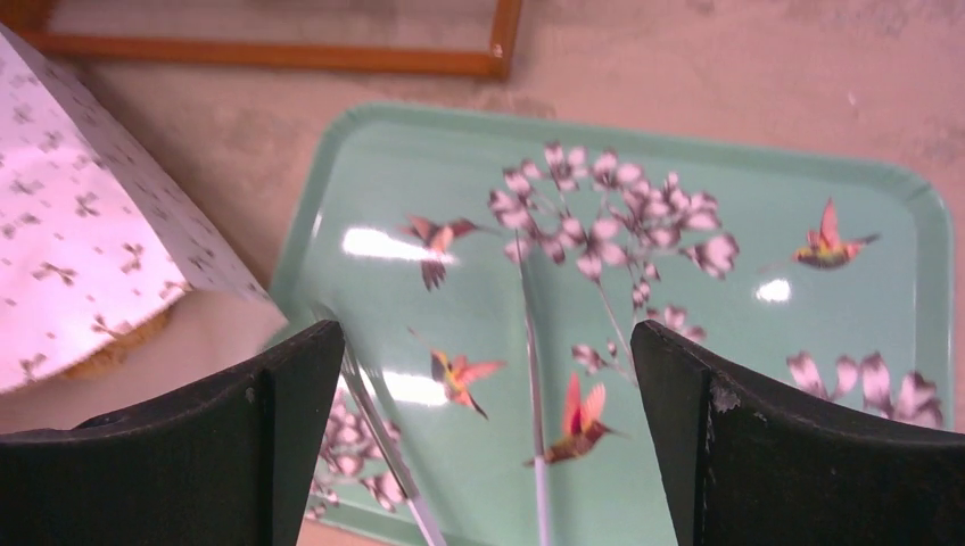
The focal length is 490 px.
The paper bag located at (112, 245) sideways from the fingers: how far in centimeters? A rough figure will do. Write numbers in words.

twenty centimetres to the left

Test item: indicate whether the tray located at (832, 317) is located left or right of the gripper.

right

find the forward offset of the tray from the fingertips along the gripper's pointing direction
Report lengths in centimeters. A rough figure will do. Write numbers in words.

ten centimetres

How far does the arm still need to advance before the fingertips are even with the paper bag in centimeters? A rough figure will do. Write numbers in words.

ten centimetres

